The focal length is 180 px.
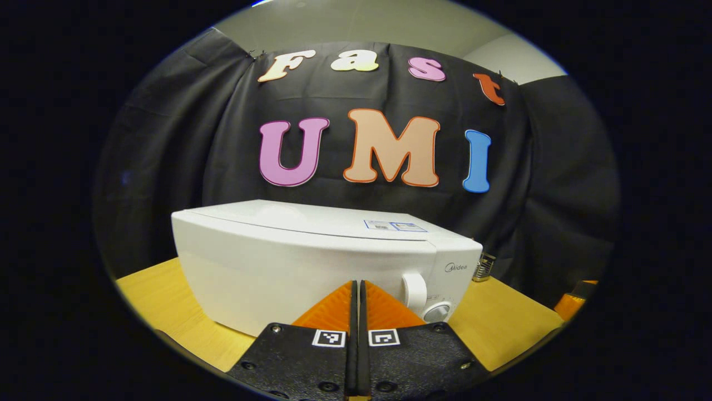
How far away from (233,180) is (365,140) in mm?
580

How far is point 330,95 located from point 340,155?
0.994ft

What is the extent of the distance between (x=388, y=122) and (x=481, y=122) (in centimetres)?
44.2

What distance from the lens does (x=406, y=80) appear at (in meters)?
0.568

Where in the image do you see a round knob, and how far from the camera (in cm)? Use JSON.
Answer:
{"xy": [439, 312], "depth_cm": 15.5}

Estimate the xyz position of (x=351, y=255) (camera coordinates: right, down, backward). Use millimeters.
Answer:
(-4, 51, -147)

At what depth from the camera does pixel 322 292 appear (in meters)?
0.149

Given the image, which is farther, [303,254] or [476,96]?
[476,96]

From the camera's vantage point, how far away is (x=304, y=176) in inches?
23.26

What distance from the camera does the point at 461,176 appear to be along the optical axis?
1.914 ft

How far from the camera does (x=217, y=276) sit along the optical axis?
0.471 feet

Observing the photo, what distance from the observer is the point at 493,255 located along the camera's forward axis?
25.92 inches

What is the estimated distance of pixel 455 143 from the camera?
0.568 m

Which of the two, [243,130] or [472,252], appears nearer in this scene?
[472,252]

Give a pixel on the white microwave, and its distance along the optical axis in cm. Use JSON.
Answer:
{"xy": [311, 262], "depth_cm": 14.6}

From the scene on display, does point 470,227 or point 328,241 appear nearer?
point 328,241

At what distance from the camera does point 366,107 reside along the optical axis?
562 mm

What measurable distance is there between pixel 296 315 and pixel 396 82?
86.3 cm

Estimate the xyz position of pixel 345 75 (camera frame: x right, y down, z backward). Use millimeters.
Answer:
(-47, -634, -584)
